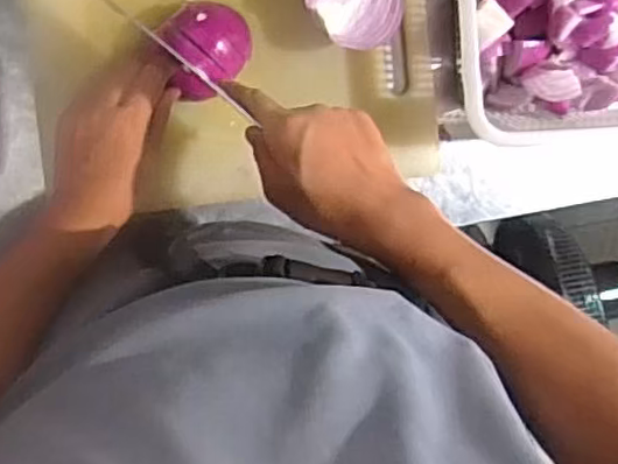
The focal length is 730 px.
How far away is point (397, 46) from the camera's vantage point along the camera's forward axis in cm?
69.0

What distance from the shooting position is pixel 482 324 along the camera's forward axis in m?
0.473

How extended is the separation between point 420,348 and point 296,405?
0.096m

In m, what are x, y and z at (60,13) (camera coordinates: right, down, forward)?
(-0.216, -0.189, 0.603)

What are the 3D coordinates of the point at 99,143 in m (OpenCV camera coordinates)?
(-0.158, -0.067, 0.541)

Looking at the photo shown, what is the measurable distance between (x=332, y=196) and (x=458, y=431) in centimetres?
20.2

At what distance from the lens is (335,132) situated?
0.509m

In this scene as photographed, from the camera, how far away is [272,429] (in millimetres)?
309

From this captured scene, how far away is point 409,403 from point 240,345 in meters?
0.080

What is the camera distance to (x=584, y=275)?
1240mm

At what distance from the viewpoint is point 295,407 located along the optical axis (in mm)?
321

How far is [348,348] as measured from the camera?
0.356 metres

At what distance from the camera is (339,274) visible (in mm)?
443

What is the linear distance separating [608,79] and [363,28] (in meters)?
0.253

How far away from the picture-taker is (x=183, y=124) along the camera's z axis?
0.639 m

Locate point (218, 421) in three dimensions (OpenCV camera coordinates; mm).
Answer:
(-37, 74, 309)
